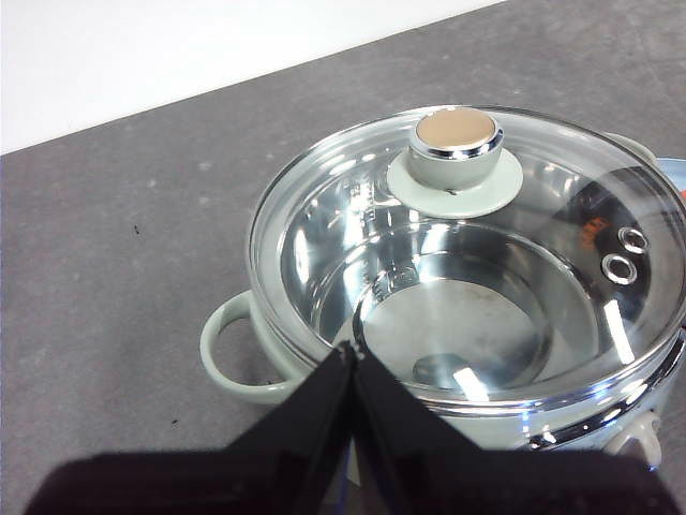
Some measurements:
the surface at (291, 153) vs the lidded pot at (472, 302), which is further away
the surface at (291, 153)
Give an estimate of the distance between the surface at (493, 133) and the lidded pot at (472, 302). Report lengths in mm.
approximately 160 mm
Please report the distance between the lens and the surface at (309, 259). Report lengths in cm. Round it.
approximately 32 cm
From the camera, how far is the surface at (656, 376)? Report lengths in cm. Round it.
approximately 21 cm
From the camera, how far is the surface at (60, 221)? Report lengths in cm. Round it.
approximately 56 cm
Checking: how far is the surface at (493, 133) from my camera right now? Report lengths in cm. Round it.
approximately 23 cm
